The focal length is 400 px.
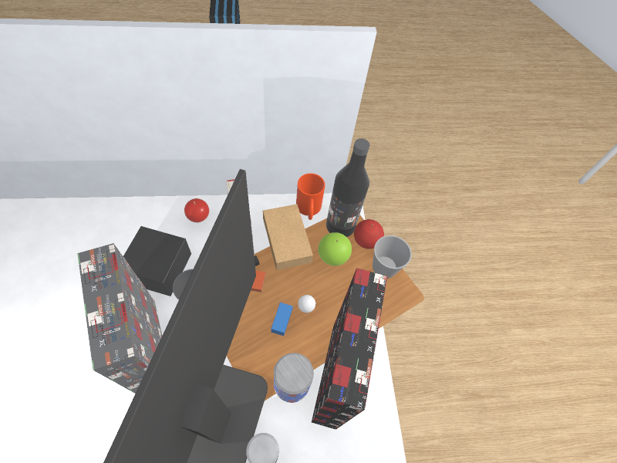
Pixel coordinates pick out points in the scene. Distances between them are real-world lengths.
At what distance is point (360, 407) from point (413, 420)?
0.999 metres

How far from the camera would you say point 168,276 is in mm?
869

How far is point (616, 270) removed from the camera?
1.765m

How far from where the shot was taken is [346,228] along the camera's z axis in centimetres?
98.4

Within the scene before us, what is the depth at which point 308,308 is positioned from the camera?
88.7 centimetres

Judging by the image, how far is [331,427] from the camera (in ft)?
2.565

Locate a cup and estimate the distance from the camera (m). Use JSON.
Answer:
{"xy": [390, 255], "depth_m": 0.990}

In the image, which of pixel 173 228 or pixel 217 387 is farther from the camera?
pixel 173 228

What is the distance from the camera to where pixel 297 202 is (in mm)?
1035

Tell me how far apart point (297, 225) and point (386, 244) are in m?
0.220

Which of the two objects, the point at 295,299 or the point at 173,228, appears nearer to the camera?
the point at 295,299

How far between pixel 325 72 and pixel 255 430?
83.9 cm

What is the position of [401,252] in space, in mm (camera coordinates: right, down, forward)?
(220, 50, 957)

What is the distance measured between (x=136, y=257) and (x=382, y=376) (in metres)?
0.587

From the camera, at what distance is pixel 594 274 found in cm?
174.7

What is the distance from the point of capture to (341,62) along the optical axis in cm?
100.3

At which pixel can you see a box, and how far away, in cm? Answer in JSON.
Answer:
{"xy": [157, 258], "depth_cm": 87.6}

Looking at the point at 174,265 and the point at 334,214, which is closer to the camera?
the point at 174,265

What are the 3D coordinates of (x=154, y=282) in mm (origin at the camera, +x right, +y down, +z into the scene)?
(-328, 109, 861)
